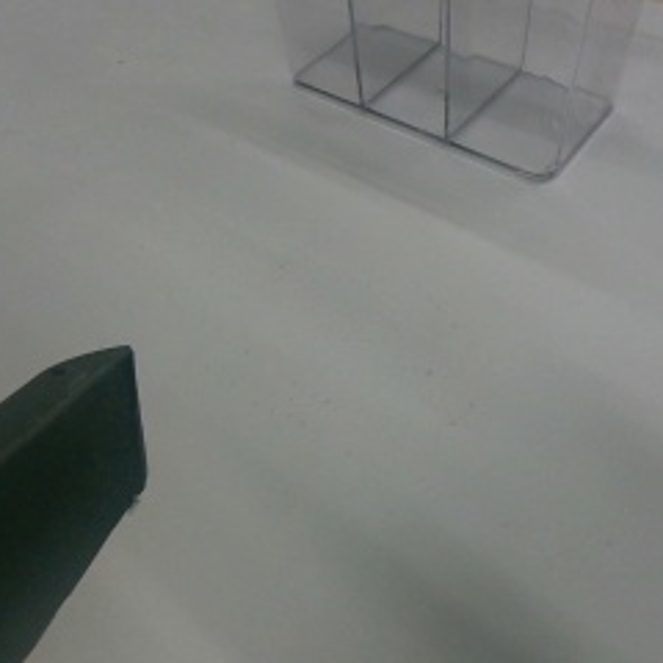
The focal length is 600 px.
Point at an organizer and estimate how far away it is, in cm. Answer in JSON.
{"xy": [484, 73], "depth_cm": 19.7}
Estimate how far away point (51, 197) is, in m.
0.238
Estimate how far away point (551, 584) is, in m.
0.141
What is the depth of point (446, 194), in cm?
21.8
